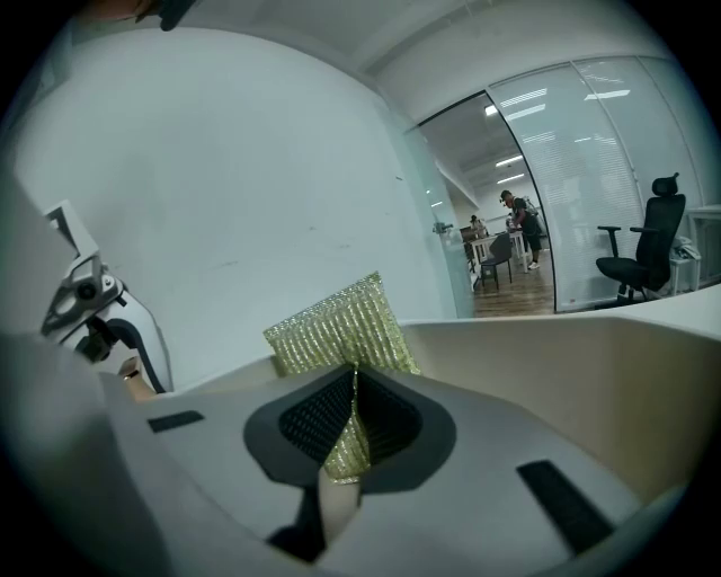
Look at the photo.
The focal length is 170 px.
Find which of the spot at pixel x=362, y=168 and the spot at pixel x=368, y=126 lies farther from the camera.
The spot at pixel x=368, y=126 lies farther out.
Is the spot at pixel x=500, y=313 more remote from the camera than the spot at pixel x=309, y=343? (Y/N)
Y.
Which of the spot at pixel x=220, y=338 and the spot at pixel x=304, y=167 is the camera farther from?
Looks like the spot at pixel x=304, y=167.
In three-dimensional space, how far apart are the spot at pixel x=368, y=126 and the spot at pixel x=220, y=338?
Somewhere around 56 inches.
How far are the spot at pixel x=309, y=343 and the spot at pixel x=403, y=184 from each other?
They're about 50 inches apart.
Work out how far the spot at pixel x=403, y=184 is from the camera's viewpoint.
Approximately 43 inches.
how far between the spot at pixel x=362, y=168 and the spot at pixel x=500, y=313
About 81 inches apart.
